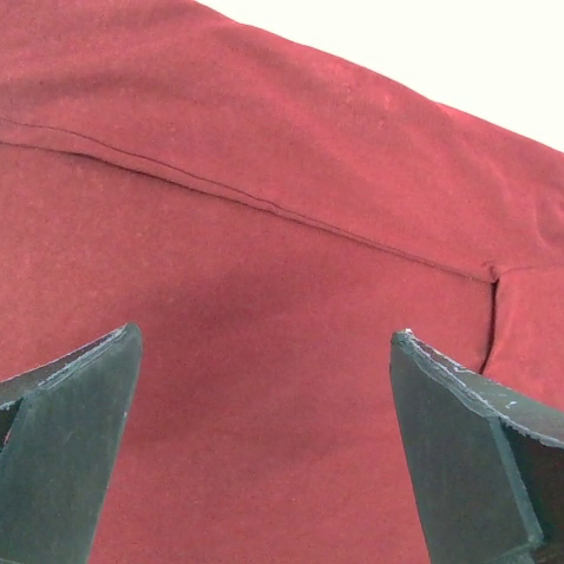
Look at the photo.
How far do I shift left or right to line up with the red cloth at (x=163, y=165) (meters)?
0.063 m to the left.
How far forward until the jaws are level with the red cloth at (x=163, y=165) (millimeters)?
137 mm.
